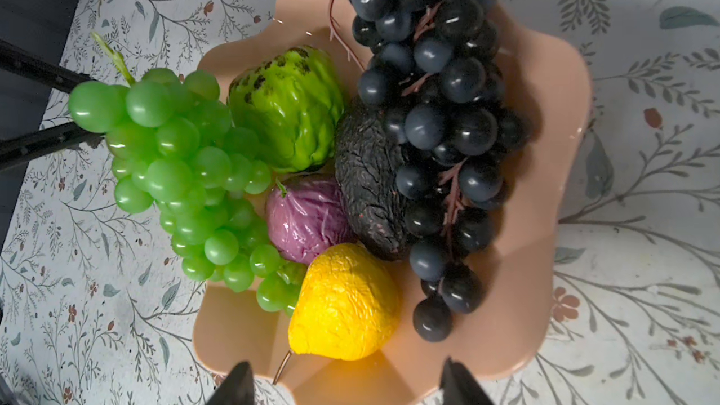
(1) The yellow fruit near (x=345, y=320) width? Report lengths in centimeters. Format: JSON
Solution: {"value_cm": 5.0}
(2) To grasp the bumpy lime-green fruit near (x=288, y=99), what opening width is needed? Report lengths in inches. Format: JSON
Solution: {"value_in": 2.1}
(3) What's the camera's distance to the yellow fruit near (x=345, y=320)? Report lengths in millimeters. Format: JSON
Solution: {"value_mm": 177}
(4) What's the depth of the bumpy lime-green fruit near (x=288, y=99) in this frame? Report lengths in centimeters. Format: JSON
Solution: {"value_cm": 20.8}
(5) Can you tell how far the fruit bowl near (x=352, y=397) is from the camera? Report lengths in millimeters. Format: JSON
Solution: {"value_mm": 180}
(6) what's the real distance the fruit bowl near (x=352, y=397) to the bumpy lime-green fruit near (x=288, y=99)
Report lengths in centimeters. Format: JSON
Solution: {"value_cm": 14.4}
